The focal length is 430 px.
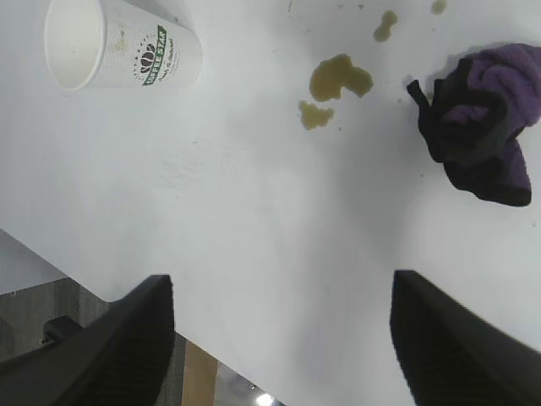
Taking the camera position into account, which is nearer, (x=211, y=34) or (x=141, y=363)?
(x=141, y=363)

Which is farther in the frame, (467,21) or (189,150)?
(189,150)

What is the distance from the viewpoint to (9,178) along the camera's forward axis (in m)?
0.661

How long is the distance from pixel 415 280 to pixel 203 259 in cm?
34.7

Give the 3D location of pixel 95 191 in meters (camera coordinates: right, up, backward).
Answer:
(-0.218, 0.002, -0.536)

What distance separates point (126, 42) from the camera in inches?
12.77

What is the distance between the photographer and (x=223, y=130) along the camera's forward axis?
0.411 metres

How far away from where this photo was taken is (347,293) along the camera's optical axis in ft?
1.140

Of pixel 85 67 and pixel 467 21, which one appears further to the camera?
pixel 85 67

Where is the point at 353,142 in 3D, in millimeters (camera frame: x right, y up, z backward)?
(62, 39, -336)

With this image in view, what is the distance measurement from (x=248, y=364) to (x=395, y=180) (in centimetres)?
22.6

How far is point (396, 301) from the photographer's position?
0.115 m

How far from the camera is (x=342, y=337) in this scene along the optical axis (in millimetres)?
353

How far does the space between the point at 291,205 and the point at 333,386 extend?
0.154 meters

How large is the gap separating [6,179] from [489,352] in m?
0.742

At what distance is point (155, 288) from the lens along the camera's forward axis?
0.352 feet

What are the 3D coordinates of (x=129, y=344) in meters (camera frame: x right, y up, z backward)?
(-0.030, -0.031, -0.090)

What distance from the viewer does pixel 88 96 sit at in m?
0.532

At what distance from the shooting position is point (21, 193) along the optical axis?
643 millimetres

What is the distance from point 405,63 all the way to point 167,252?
30.4 centimetres

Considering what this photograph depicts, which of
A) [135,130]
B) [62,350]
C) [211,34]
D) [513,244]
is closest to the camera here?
[62,350]

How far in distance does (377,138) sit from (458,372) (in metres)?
0.257

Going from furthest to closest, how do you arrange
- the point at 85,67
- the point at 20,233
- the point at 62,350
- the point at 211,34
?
the point at 20,233 → the point at 211,34 → the point at 85,67 → the point at 62,350
